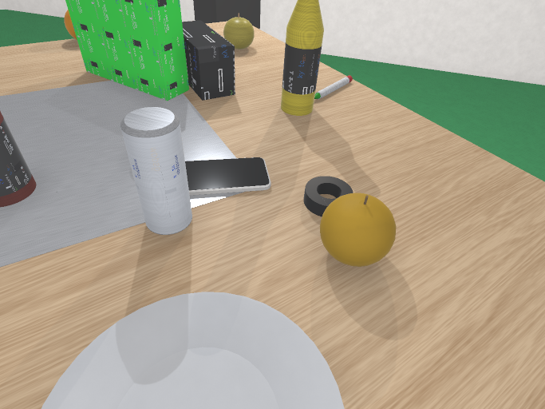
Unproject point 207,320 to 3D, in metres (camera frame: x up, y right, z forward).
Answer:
(-0.103, -0.057, 0.315)

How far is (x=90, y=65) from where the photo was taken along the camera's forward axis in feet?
2.319

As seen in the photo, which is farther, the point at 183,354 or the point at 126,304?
the point at 126,304

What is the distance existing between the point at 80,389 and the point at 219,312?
117 mm

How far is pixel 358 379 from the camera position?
0.965 feet

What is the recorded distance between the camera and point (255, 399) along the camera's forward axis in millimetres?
275

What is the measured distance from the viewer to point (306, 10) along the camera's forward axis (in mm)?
532

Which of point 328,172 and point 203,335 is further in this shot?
point 328,172

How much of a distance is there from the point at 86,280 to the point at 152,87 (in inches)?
16.34

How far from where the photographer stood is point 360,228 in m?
0.338

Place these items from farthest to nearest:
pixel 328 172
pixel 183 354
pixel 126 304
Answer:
pixel 328 172
pixel 126 304
pixel 183 354

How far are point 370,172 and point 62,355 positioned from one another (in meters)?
0.424

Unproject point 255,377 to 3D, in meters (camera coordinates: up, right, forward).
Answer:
(-0.141, -0.013, 0.288)

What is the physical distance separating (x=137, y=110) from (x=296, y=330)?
251 millimetres

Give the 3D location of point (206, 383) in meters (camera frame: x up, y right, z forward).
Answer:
(-0.143, -0.053, 0.283)

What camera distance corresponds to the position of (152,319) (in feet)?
1.016

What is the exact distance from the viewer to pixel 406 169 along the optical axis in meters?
0.527

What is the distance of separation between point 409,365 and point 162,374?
0.209m

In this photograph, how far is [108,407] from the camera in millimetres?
264

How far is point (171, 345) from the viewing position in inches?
11.87

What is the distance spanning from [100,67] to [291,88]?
1.256ft

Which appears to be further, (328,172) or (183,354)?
(328,172)

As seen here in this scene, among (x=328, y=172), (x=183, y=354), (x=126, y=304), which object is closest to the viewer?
(x=183, y=354)
